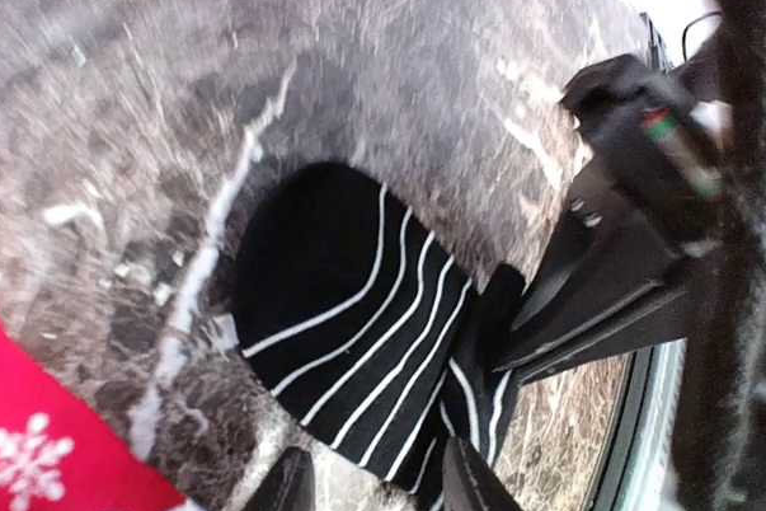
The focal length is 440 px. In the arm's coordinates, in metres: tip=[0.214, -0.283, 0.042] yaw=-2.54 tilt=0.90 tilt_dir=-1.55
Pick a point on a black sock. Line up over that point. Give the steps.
Black sock: at (356, 320)
Going straight down, the gripper lands at: (318, 440)
Error right in the image ≈ 0.011 m
Error up in the image ≈ 0.036 m
Image right, in the arm's axes = (cos(yaw), sin(yaw)) = (cos(-2.54), sin(-2.54)) = (-0.824, -0.566)
Image up, in the arm's axes = (-sin(yaw), cos(yaw)) = (0.566, -0.824)
Move = error right * image right + error up * image up = 0.011 * (-0.824, -0.566) + 0.036 * (0.566, -0.824) = (0.011, -0.036) m
Target = tip + move = (0.214, -0.283) + (0.011, -0.036) = (0.225, -0.319) m
Distance to move = sqrt(0.011^2 + (-0.036)^2) = 0.038 m
Lined up before moving (within 0.02 m)? 0.038 >= 0.02, so no
